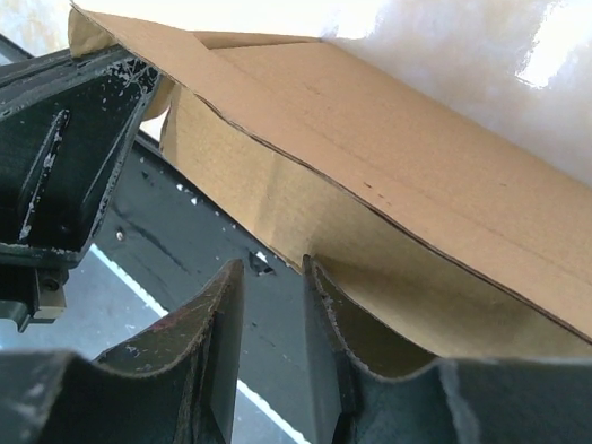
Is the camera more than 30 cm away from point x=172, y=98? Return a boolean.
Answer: False
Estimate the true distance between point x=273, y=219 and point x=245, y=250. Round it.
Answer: 15 cm
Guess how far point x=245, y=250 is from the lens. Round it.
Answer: 30 cm
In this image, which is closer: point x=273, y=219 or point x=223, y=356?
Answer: Point x=223, y=356
